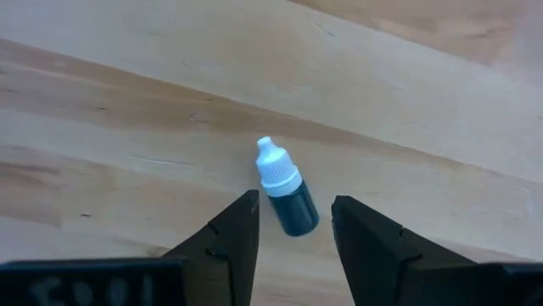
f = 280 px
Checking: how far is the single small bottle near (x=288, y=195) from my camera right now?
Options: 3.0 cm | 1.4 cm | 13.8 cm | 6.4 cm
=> 13.8 cm
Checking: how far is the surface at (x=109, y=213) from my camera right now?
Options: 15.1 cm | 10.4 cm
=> 15.1 cm
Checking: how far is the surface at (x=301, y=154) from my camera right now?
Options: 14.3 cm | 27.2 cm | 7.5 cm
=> 14.3 cm
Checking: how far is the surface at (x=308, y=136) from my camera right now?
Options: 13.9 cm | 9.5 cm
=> 13.9 cm
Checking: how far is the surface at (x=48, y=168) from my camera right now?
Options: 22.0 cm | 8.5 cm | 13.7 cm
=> 13.7 cm
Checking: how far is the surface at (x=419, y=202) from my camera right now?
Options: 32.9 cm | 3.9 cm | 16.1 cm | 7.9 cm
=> 16.1 cm
